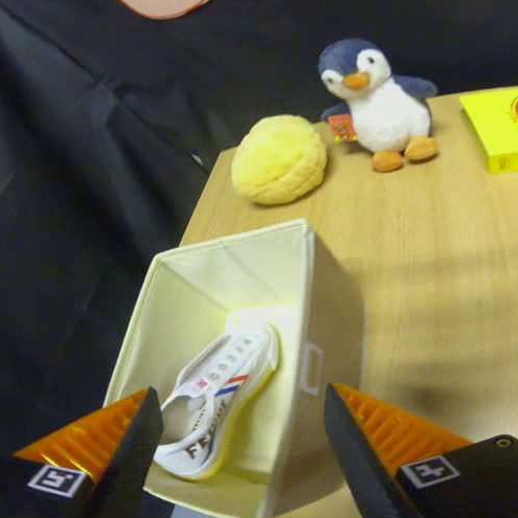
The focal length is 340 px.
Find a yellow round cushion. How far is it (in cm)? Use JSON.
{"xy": [277, 159], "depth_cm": 47.6}
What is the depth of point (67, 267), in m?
0.82
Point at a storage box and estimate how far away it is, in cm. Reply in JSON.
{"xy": [323, 323], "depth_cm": 24.8}
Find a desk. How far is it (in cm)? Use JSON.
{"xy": [476, 282], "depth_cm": 30.2}
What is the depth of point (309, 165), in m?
0.48
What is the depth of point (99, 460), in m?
0.08
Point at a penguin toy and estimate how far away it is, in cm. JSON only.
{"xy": [378, 108], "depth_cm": 40.9}
